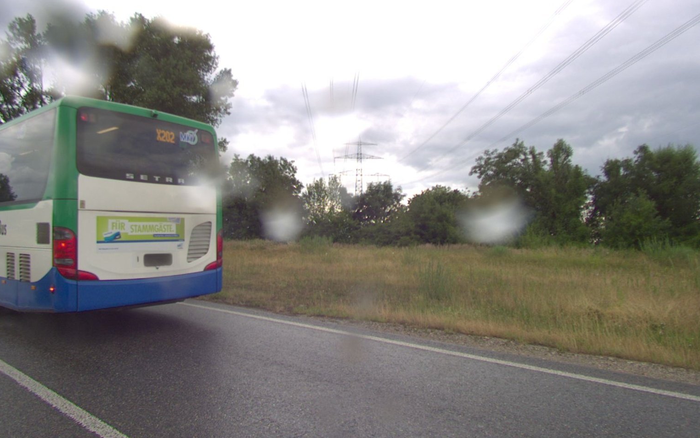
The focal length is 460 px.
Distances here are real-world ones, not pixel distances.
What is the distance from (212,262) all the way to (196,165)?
1157mm

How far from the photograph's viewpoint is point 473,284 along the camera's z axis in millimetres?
15362

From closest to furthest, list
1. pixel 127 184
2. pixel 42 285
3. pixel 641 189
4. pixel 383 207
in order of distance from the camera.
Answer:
1. pixel 127 184
2. pixel 42 285
3. pixel 641 189
4. pixel 383 207

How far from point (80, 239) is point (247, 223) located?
2.00 metres

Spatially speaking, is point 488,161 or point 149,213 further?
point 488,161

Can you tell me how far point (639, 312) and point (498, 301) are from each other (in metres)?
3.47

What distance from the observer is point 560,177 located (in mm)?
43729

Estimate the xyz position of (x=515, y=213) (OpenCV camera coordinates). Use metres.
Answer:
(14.80, -0.49, 42.26)

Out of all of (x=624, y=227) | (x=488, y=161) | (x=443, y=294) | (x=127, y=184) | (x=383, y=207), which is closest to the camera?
(x=127, y=184)

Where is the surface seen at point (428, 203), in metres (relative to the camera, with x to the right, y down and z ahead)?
(6.43, -1.24, 38.23)

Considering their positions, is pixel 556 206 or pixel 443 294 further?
pixel 556 206

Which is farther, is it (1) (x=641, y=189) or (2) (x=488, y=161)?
(2) (x=488, y=161)

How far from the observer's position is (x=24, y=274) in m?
5.86

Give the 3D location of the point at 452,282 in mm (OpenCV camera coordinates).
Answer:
(2512, 1522, 11508)

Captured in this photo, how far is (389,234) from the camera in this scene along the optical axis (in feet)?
136

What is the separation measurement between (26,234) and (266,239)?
3.17 m

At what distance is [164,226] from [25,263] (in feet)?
7.78

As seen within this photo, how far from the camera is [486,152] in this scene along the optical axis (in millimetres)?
44121

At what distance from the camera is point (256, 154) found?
644 cm

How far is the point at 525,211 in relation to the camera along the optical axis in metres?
42.6

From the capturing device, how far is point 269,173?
6.48 meters

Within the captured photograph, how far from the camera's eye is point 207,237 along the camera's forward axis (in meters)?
5.51

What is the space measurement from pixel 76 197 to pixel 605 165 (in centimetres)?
4571
